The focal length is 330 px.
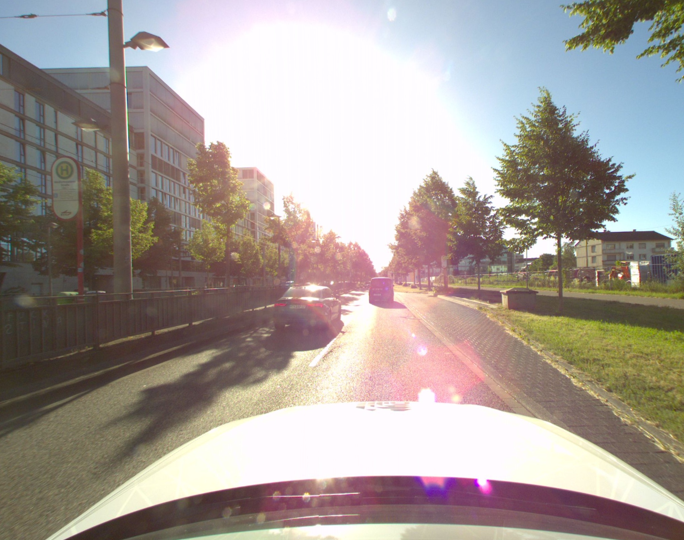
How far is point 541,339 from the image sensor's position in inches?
258

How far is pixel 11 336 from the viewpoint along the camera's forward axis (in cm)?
501

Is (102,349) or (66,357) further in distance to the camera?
(102,349)

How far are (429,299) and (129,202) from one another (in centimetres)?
1998

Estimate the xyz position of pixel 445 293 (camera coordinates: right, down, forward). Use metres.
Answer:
(9.06, 2.03, 27.64)

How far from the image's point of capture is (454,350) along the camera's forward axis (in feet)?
22.4

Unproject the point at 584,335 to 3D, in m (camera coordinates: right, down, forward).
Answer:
(5.52, 1.46, 6.84)

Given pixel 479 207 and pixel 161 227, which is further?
pixel 161 227

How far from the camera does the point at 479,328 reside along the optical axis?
9362mm

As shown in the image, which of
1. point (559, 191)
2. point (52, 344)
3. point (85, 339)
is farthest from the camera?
point (559, 191)

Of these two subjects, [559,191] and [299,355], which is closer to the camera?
[299,355]

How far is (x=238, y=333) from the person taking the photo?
10.1 meters

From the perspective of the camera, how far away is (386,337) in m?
8.75

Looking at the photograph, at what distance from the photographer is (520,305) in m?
12.8

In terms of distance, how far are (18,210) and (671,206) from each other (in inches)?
1720

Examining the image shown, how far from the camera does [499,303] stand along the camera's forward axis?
15864mm

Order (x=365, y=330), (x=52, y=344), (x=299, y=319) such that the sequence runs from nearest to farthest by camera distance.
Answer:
(x=52, y=344) → (x=299, y=319) → (x=365, y=330)

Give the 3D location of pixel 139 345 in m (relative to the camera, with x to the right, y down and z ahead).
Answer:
(-4.00, 1.49, 7.06)

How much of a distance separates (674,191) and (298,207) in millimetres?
22674

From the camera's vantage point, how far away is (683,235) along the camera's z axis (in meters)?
17.0

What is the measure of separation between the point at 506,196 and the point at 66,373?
40.4 feet

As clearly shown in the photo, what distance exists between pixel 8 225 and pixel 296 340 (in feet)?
96.6

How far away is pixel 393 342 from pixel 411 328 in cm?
244
